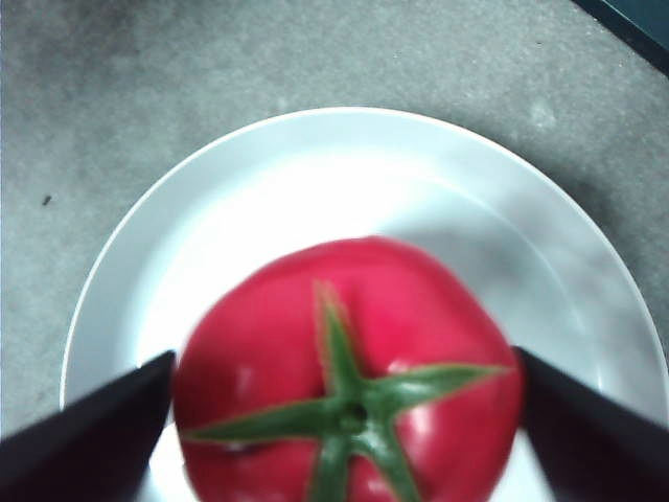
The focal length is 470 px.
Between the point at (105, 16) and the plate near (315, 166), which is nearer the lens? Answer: The plate near (315, 166).
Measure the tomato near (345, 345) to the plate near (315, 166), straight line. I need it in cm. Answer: 8.5 centimetres.
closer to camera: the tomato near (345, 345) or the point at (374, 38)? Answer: The tomato near (345, 345).
